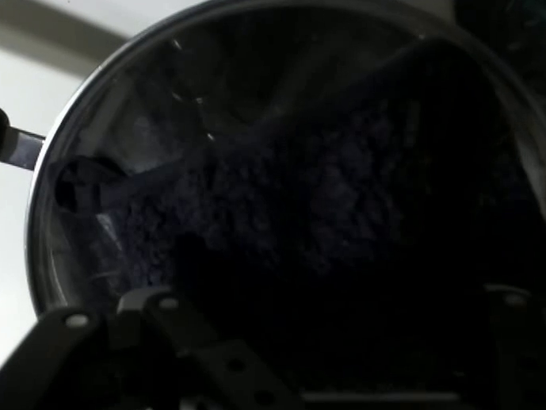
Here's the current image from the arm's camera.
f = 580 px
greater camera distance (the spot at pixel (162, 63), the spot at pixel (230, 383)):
the spot at pixel (162, 63)
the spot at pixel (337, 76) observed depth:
20.0 cm
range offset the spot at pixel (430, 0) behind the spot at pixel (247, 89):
12.2 cm
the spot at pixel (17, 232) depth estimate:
34.3 cm
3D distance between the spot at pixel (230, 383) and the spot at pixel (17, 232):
29.4 cm
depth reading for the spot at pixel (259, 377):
9.2 cm
